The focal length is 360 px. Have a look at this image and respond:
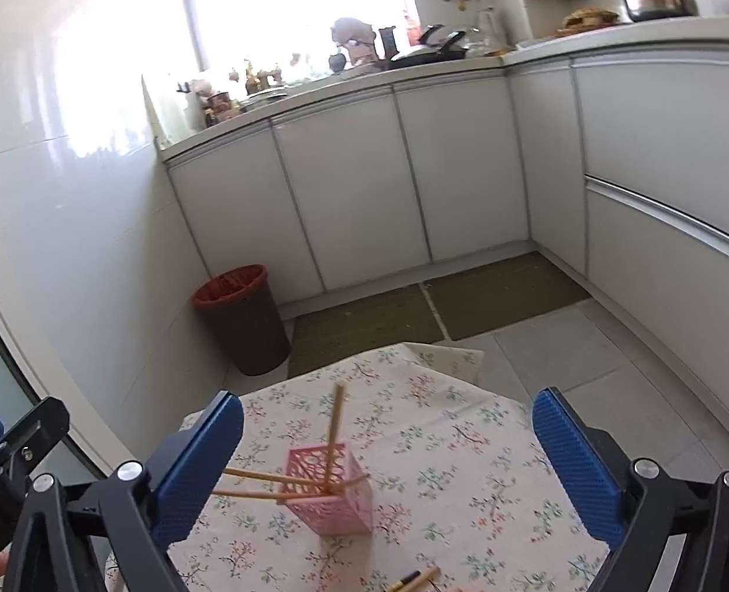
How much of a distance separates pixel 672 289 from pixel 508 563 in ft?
2.159

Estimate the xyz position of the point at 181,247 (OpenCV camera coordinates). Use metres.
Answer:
(-0.623, -0.163, 1.106)

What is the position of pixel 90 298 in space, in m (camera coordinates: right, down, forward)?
(-0.610, 0.005, 0.629)

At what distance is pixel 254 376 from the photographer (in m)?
1.155

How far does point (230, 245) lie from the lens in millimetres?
1225

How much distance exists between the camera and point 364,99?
3.370 feet

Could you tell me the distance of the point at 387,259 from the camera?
130.3 centimetres

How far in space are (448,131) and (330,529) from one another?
114.5cm

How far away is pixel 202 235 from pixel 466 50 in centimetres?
121.4

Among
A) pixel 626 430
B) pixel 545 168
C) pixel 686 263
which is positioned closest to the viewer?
pixel 686 263

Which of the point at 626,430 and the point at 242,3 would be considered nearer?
the point at 626,430

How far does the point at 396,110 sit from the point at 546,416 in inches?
45.11

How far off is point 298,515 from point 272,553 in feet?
0.308

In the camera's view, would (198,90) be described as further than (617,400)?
Yes

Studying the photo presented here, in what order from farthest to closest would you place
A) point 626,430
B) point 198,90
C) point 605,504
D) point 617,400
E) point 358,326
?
1. point 198,90
2. point 358,326
3. point 617,400
4. point 626,430
5. point 605,504

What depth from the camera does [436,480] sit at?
39.7 cm

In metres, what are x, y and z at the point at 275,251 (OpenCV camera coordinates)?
(-0.319, -0.157, 1.252)

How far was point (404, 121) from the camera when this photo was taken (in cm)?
106.8

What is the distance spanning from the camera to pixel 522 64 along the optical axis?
2.868ft

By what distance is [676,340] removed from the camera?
575 millimetres

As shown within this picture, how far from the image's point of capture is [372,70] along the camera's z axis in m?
1.332

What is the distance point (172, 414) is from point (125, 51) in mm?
1166

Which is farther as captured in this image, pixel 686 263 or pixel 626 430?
pixel 626 430
